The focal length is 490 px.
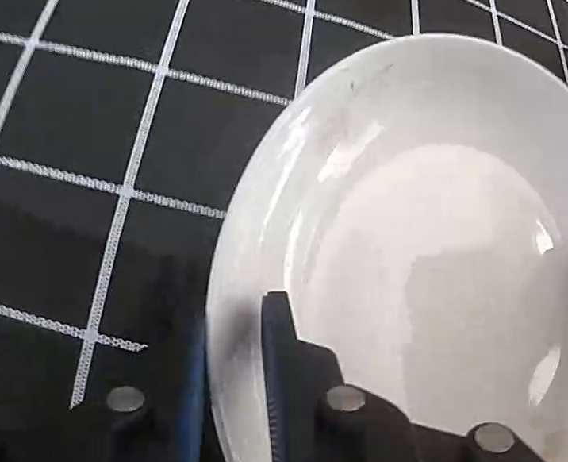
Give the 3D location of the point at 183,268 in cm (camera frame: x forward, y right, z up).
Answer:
(15.0, -3.1, -1.2)

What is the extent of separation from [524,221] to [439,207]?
1.68 inches

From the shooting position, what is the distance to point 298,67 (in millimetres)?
181

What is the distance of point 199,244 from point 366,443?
0.313ft

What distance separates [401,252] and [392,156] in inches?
1.29

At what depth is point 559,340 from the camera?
0.574 feet

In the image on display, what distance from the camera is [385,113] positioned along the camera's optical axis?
15.4 centimetres

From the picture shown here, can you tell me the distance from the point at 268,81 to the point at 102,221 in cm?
8.0

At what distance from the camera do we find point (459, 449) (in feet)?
0.250

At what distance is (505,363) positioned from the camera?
6.68 inches

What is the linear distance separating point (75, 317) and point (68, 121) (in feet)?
0.216

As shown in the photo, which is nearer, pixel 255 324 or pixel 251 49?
pixel 255 324

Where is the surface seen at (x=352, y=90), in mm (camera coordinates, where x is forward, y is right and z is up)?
(141, 21, 42)

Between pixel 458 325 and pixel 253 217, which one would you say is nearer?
pixel 253 217

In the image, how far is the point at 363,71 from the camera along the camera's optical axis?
0.139m

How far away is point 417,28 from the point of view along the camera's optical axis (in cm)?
20.5

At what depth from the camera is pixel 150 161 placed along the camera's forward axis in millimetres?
155

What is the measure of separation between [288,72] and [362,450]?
144mm

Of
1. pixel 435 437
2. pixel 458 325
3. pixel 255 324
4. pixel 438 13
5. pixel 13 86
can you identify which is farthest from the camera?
pixel 438 13

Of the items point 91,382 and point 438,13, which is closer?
point 91,382

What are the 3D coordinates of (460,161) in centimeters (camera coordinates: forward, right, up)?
(17.3, 6.7, 2.5)

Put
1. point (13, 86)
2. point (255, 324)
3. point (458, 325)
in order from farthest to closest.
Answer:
point (458, 325)
point (13, 86)
point (255, 324)

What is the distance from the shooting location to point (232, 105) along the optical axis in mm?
168
